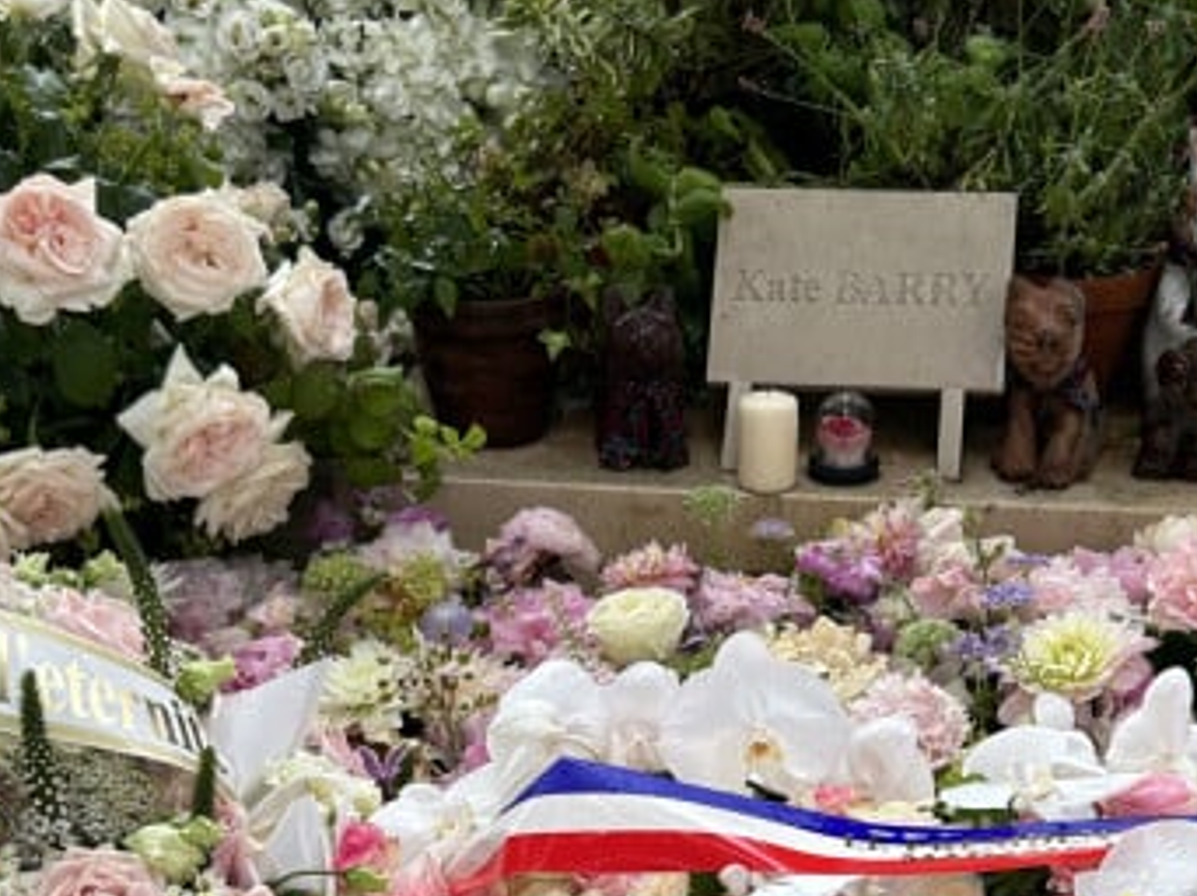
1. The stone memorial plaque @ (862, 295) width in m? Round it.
0.2 meters
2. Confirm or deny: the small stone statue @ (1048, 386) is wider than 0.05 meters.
yep
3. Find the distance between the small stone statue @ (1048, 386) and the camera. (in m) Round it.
2.4 meters
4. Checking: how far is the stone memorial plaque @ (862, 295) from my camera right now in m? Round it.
2.5 meters
